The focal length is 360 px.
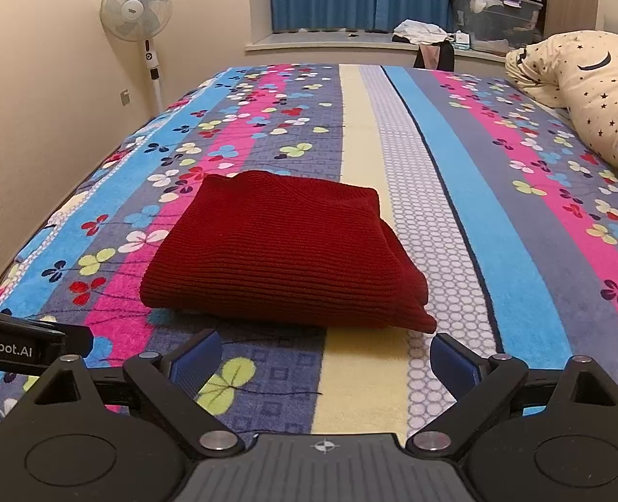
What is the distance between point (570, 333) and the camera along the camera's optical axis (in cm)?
36.7

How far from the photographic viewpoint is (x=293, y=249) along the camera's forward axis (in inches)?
15.10

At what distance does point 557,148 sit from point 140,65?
2233 mm

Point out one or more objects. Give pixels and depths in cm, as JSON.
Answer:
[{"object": "storage box", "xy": [494, 17], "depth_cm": 166.7}, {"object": "standing fan", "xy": [138, 17], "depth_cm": 151.0}]

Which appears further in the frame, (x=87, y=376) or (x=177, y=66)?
(x=177, y=66)

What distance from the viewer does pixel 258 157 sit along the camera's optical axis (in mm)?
763

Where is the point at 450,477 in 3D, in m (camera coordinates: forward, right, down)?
(0.046, 0.022, 0.036)

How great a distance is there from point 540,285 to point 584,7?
86.51 inches

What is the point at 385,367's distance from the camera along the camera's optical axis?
359 millimetres

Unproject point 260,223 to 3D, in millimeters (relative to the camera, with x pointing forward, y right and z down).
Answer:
(424, -58, -33)

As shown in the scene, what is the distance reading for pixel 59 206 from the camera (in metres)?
1.453

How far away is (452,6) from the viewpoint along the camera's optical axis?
2023mm

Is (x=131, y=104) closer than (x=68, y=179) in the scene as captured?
No

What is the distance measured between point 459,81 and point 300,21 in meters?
1.556

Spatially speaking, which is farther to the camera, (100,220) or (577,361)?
(100,220)

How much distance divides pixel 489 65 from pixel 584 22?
75.4 cm

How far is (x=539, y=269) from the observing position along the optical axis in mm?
460

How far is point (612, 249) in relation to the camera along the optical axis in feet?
1.618
